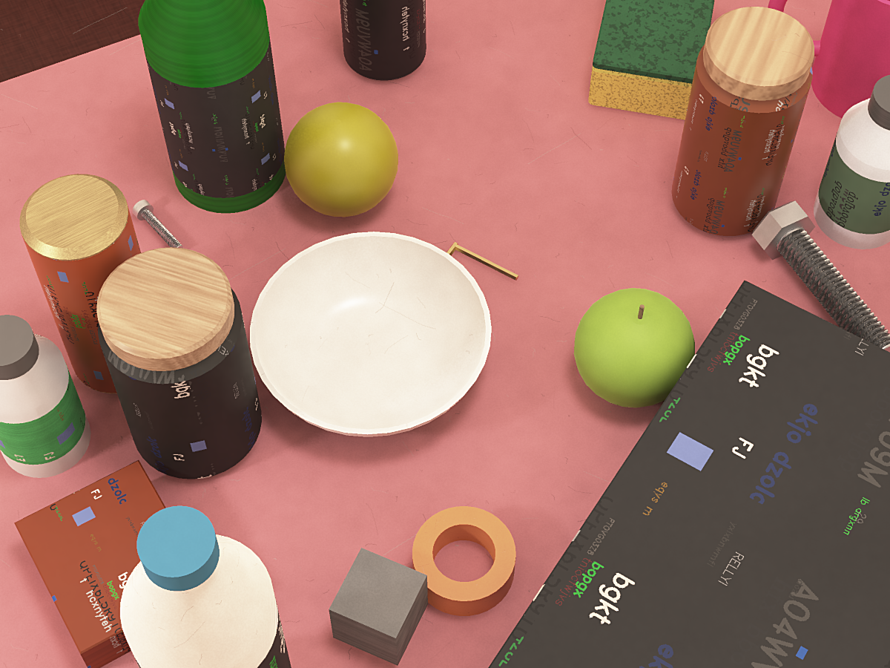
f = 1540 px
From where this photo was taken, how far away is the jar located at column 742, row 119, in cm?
82 cm
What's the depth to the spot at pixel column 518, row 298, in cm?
89 cm
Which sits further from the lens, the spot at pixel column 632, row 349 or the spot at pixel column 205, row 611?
the spot at pixel column 632, row 349
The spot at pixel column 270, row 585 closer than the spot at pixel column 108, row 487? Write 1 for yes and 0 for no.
1
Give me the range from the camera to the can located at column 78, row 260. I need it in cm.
74 cm
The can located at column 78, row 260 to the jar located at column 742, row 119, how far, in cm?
35 cm
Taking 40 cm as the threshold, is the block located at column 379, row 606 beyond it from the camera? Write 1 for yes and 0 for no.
1
